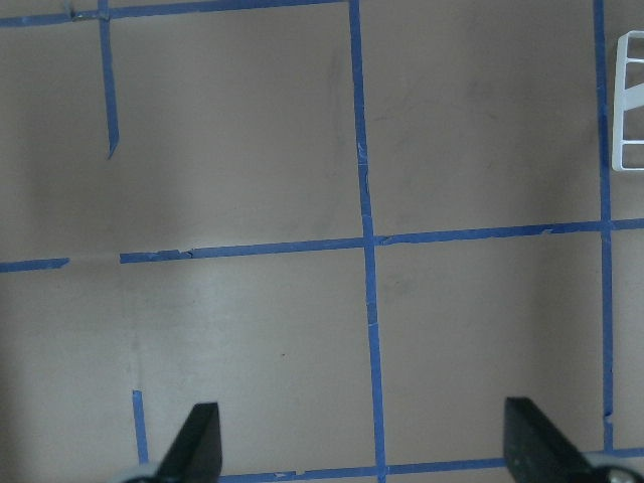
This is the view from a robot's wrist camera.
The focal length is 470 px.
The photo places the spot at pixel (263, 184) at a depth of 466 mm.
The z-distance from the camera to the spot at pixel (550, 411) is 482 mm.
The spot at pixel (426, 294) has a depth from the camera of 474 mm.
